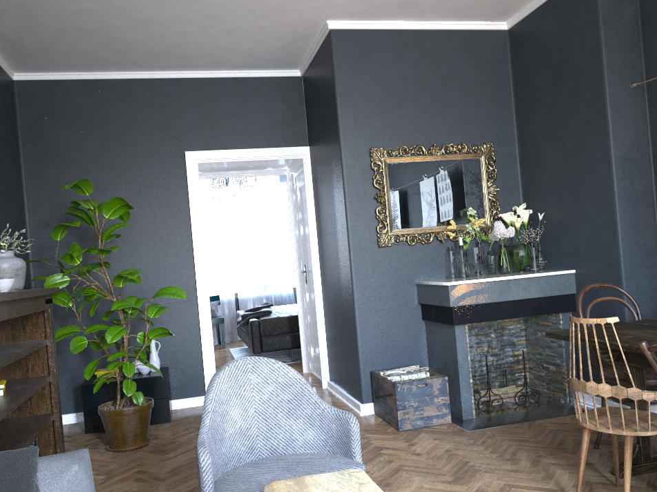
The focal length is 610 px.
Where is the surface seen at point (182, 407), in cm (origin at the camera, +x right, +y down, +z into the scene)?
(-129, 143, 539)

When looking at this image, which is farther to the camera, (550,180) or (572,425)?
(550,180)

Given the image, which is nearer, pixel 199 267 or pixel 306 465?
pixel 306 465

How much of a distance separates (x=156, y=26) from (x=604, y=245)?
3.51 metres

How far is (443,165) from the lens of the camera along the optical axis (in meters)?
4.85

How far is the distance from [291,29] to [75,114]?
2.05m

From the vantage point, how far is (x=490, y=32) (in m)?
5.02

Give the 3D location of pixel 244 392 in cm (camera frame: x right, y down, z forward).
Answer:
(-34, 60, 249)

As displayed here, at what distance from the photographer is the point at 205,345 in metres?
5.46

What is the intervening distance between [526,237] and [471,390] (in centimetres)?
128

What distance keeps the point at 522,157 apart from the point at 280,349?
379 centimetres

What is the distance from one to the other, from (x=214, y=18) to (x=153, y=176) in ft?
5.29

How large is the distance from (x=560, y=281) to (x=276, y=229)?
6.41 metres

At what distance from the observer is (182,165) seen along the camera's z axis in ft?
18.1

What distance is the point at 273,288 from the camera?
1017 cm

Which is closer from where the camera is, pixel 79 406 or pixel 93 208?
pixel 93 208

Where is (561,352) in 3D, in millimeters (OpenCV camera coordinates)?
(1703, 778, 4455)

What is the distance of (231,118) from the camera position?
5645 millimetres

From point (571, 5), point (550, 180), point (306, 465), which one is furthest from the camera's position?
point (550, 180)

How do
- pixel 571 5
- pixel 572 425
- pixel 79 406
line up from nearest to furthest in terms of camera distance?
pixel 572 425, pixel 571 5, pixel 79 406

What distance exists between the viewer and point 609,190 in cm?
400

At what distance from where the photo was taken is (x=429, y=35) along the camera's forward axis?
4892mm

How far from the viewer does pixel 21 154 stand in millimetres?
5223
